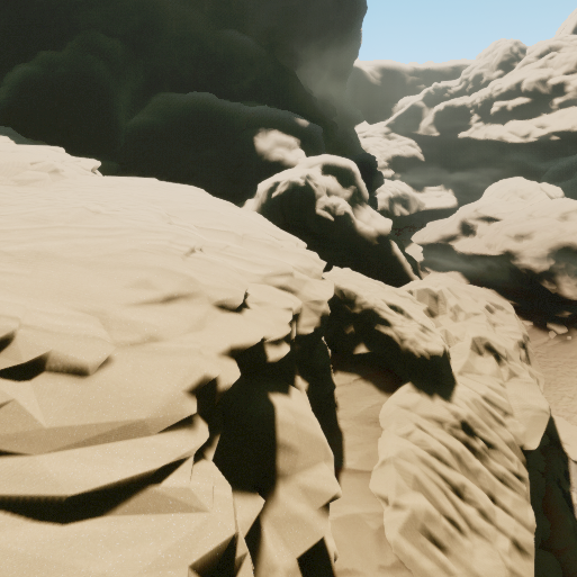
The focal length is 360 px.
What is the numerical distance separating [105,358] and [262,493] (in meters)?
3.80

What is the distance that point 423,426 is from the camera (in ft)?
37.3

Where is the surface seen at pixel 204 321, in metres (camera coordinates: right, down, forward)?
(-1.74, 0.69, 7.48)

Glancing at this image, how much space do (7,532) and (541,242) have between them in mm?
33385

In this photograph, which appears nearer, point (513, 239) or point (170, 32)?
point (513, 239)

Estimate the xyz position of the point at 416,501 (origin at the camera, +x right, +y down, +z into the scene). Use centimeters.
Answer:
(353, 585, 954)

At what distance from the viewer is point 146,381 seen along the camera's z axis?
5664 mm

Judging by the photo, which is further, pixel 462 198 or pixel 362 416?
pixel 462 198

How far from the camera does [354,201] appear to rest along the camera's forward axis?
915 inches

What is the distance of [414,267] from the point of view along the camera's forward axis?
25.9 metres

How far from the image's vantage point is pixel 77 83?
26275mm

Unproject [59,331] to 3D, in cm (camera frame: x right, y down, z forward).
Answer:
(-368, 70, 585)

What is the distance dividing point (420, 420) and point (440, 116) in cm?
6221

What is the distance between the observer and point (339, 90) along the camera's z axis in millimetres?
44187

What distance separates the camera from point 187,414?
5.54 m

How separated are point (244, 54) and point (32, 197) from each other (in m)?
31.6

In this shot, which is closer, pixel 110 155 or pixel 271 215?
pixel 271 215

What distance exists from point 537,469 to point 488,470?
513 centimetres

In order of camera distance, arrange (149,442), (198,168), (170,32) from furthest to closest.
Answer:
(170,32) → (198,168) → (149,442)

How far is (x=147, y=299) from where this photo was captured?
7.07 meters

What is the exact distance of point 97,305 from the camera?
258 inches

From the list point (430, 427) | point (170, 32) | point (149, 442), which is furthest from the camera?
point (170, 32)

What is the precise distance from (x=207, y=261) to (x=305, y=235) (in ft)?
39.5
